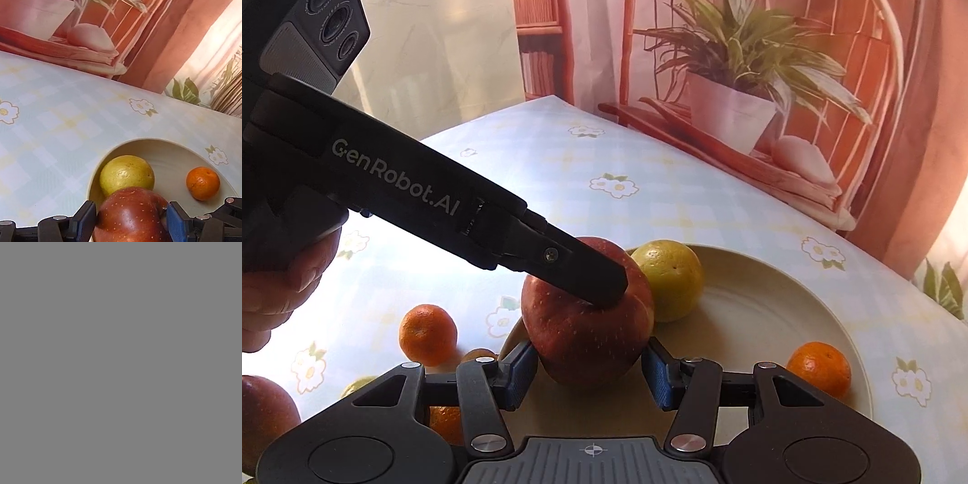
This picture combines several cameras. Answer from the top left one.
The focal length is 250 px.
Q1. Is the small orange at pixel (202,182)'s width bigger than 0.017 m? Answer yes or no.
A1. yes

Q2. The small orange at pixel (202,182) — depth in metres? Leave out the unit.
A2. 0.257

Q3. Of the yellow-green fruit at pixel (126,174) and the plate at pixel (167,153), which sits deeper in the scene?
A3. plate

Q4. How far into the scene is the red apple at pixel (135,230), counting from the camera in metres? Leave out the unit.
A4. 0.132

